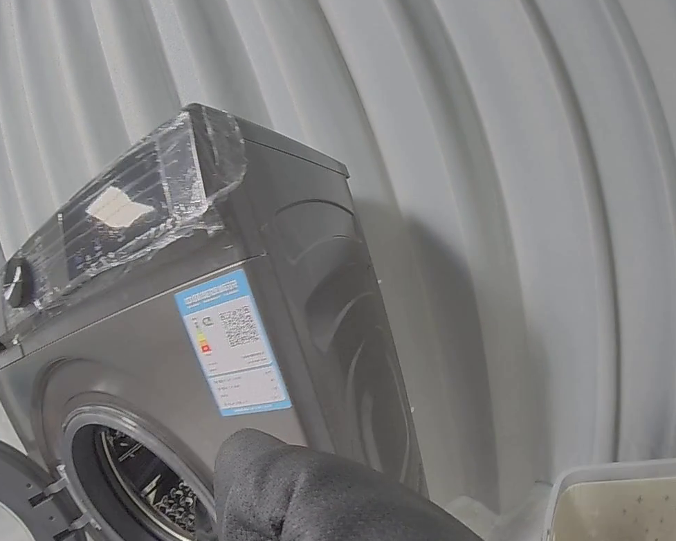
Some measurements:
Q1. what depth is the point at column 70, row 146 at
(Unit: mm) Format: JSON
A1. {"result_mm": 890}

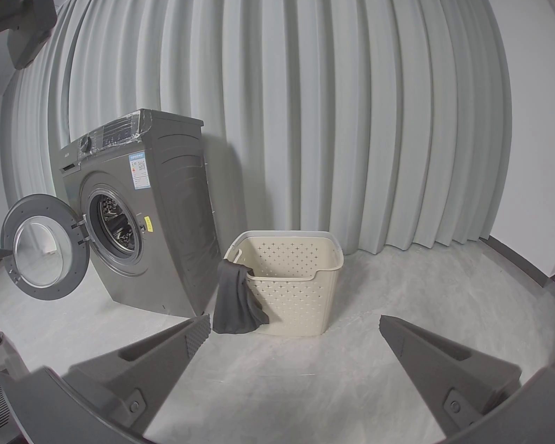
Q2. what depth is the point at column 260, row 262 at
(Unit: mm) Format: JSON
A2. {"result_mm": 812}

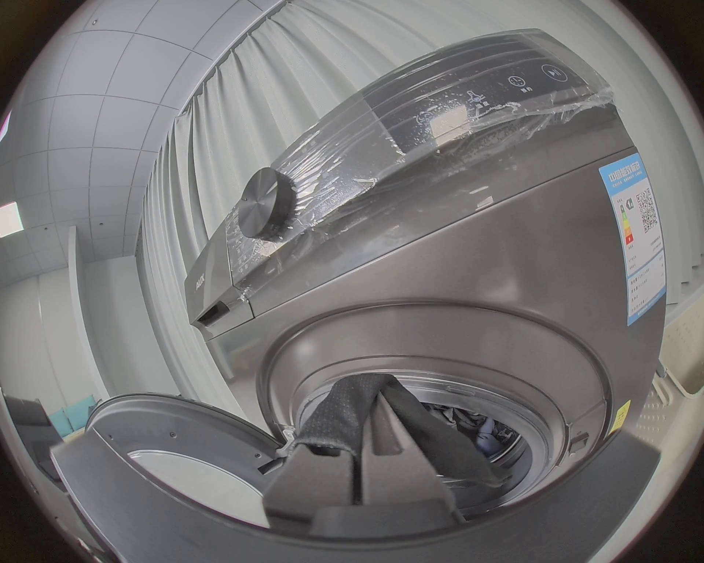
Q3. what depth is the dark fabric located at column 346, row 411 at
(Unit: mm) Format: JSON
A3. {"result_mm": 65}

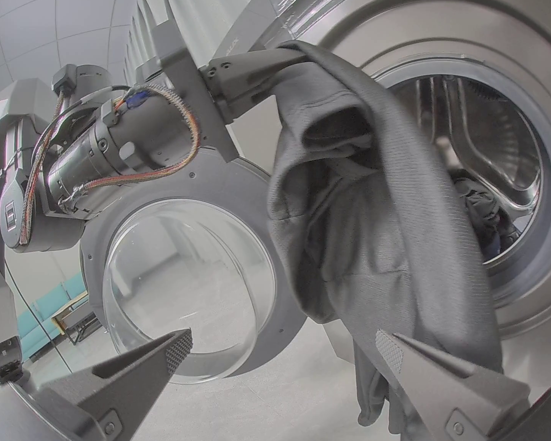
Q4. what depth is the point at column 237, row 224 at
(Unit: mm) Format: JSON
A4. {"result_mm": 301}

